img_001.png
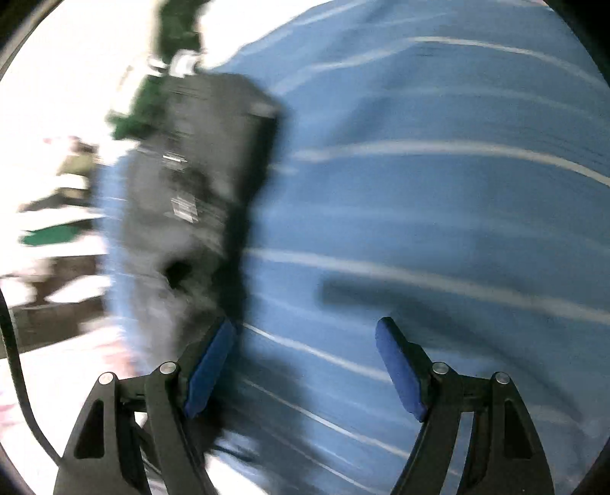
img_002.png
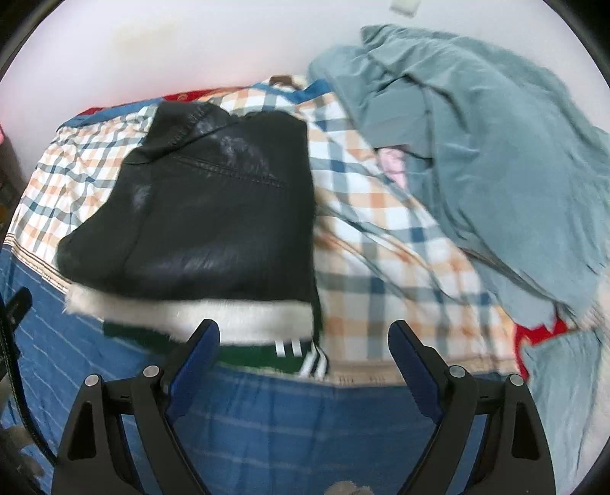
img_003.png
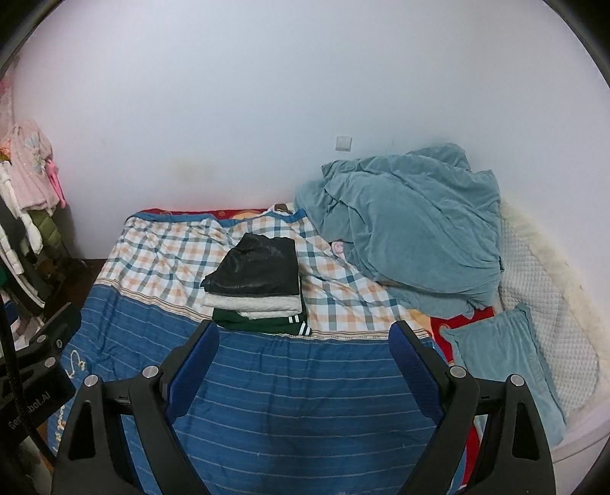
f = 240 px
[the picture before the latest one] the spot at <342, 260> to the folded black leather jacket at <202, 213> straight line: 24.0 cm
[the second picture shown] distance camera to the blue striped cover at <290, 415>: 28.3 cm
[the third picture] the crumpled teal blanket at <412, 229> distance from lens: 89.3 cm
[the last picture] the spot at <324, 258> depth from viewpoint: 108.6 cm
